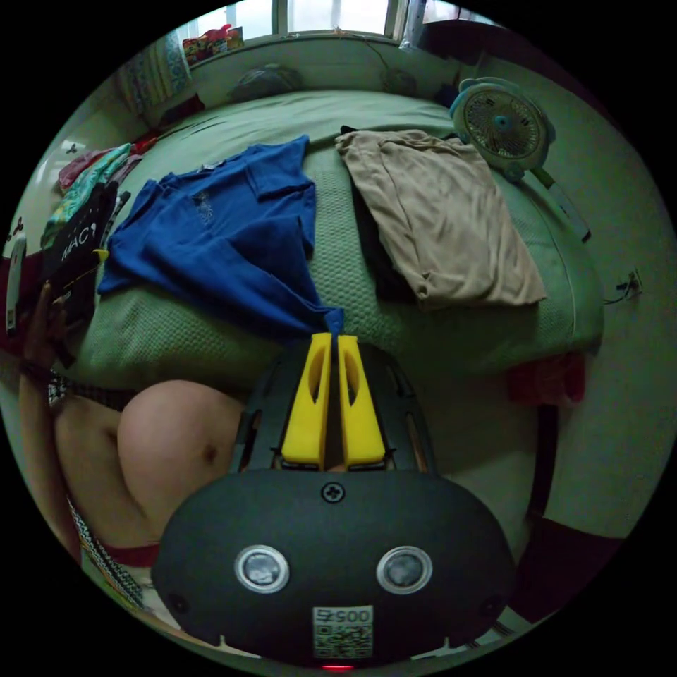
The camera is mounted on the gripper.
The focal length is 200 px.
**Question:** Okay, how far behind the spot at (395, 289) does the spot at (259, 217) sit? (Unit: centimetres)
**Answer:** 3.6

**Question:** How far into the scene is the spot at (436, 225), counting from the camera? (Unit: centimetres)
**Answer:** 21.0

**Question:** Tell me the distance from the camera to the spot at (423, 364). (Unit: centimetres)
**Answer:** 26.1

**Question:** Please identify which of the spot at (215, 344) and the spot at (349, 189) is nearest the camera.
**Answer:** spot at (215, 344)

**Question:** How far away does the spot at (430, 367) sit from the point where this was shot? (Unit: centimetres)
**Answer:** 26.6

